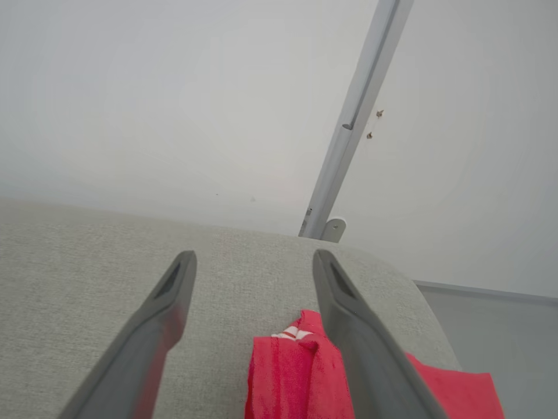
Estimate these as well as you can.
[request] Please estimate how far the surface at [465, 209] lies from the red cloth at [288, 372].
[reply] Roughly 60.2 cm
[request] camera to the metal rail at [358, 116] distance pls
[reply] Roughly 48.0 cm
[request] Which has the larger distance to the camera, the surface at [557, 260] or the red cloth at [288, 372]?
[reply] The surface at [557, 260]
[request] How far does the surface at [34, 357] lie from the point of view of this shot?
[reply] Roughly 18.7 cm
